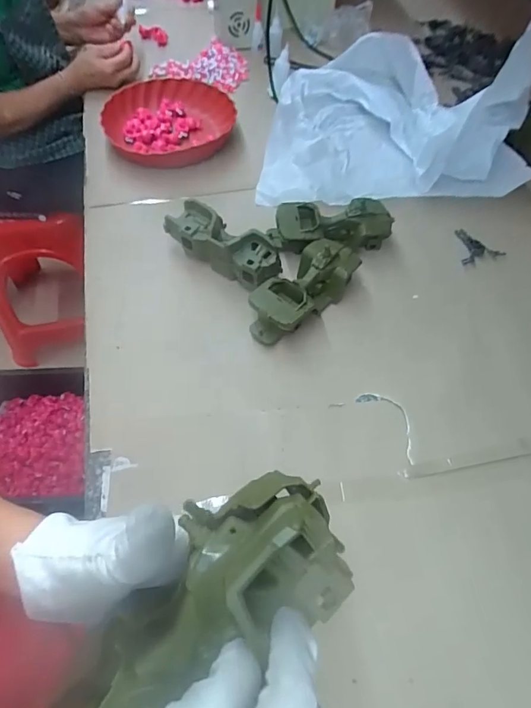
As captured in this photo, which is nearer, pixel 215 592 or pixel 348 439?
pixel 215 592

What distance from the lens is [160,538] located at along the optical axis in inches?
8.51

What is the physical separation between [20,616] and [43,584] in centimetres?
3.3

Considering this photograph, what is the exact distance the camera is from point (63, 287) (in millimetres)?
1634

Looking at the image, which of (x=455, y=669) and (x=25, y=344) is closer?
(x=455, y=669)

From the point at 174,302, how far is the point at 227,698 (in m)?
0.541

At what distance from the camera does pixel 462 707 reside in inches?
19.86

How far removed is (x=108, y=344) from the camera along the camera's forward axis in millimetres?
634

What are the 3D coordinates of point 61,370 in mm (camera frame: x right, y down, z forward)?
(-544, 44, 1240)

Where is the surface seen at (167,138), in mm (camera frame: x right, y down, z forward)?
(-179, -395, 851)

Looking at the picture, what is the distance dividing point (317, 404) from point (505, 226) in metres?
0.428

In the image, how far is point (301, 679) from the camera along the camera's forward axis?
0.186 meters

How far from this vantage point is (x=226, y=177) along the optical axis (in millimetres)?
820

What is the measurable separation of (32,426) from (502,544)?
1096 mm

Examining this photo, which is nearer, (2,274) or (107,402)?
(107,402)

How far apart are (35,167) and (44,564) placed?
3.144ft

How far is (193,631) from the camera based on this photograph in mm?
234

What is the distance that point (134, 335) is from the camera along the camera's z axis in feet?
2.132

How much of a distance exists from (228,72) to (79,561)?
1.004 m

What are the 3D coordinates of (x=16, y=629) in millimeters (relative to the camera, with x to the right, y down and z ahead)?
(-139, 154, 261)

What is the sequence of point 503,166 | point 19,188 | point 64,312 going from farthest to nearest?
1. point 64,312
2. point 19,188
3. point 503,166

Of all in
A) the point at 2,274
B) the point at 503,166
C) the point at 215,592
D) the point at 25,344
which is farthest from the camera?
the point at 25,344

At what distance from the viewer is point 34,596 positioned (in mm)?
257
